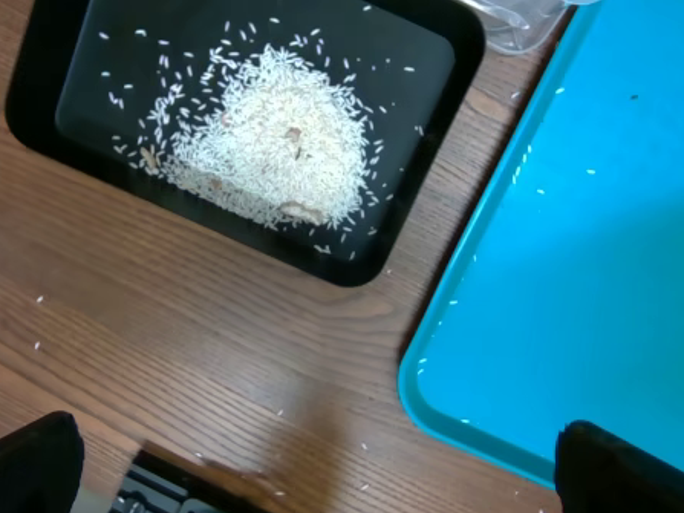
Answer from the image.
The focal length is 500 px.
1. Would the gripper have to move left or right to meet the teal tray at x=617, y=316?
right
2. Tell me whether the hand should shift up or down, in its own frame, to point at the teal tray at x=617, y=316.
down
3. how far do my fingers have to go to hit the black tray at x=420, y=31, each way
right by 0.065 m / up by 0.067 m / forward by 0.290 m
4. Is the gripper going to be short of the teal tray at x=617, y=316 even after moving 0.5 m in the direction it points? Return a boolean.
false
